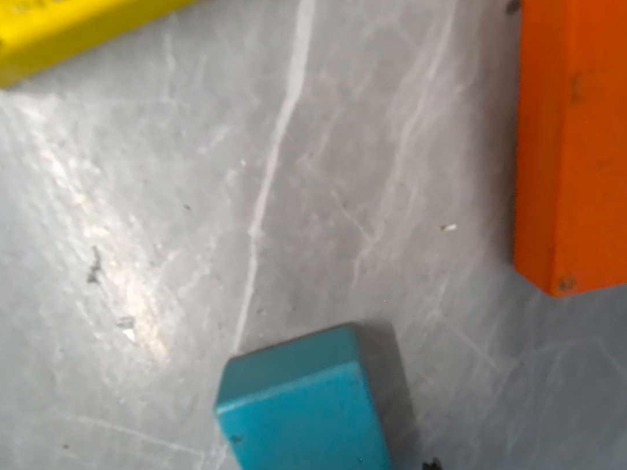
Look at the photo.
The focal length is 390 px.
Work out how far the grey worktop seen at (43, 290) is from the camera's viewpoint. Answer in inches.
Somewhere near 3.1 inches.
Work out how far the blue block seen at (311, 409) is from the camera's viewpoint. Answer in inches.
Somewhere near 2.9 inches.
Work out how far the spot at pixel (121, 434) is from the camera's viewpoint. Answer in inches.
Somewhere near 3.5 inches.
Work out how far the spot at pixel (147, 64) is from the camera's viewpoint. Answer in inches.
Somewhere near 2.7 inches.
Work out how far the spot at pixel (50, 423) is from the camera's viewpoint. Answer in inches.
Somewhere near 3.5 inches.
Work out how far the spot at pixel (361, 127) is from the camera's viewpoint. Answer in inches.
Somewhere near 2.9 inches.
